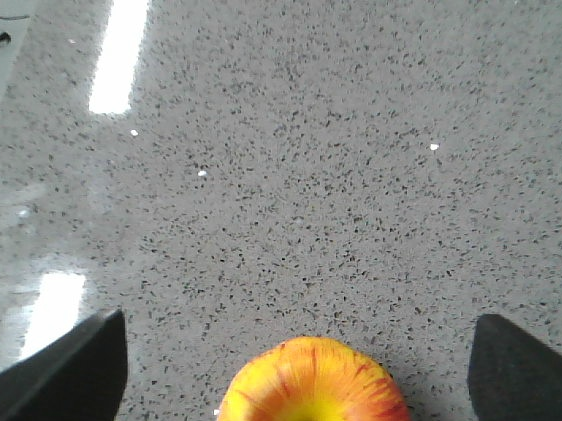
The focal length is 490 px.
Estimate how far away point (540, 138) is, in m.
0.286
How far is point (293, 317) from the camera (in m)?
0.241
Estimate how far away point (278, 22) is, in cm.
32.5
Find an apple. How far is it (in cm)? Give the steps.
Location: (313, 412)
Opposite edges: (219, 408), (407, 408)
Apparent span = 407 - 219 = 188 px
Real span ≈ 6.6 cm
Depth = focal length * real span / apparent span = 490 * 6.6 / 188 = 17.2 cm
